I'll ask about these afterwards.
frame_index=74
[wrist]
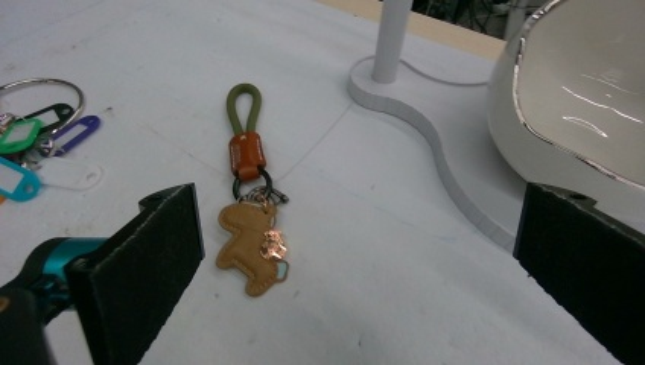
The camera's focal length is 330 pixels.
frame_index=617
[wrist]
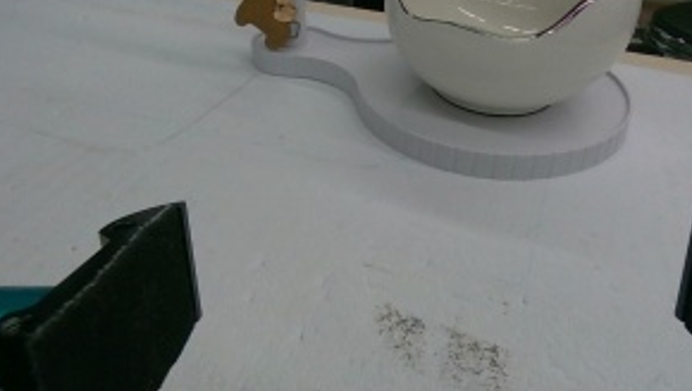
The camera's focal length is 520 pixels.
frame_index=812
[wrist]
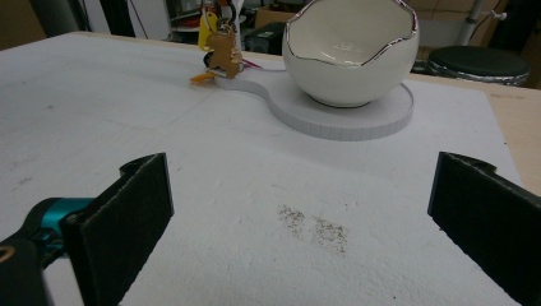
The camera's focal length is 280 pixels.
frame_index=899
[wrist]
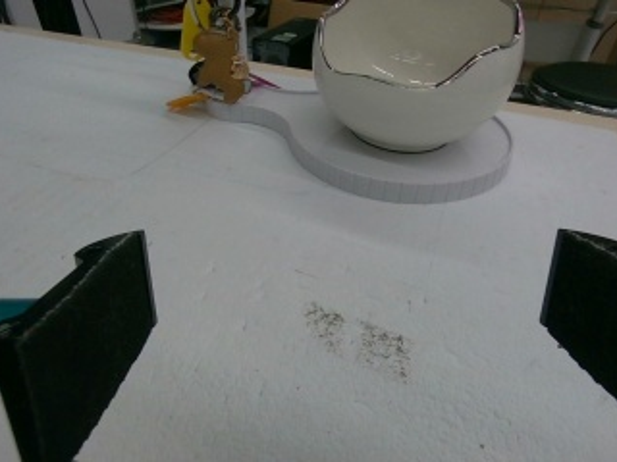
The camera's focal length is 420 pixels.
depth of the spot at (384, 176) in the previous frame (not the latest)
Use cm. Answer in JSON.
{"estimate_cm": 23.2}
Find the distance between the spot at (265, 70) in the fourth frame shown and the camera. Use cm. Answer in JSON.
{"estimate_cm": 49.0}
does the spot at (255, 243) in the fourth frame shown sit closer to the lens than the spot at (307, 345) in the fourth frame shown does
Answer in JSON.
{"estimate": false}
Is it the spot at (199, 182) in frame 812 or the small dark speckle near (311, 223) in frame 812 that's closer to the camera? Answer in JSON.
{"estimate": "small dark speckle near (311, 223) in frame 812"}
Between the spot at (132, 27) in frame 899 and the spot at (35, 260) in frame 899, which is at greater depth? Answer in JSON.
{"estimate": "spot at (132, 27) in frame 899"}
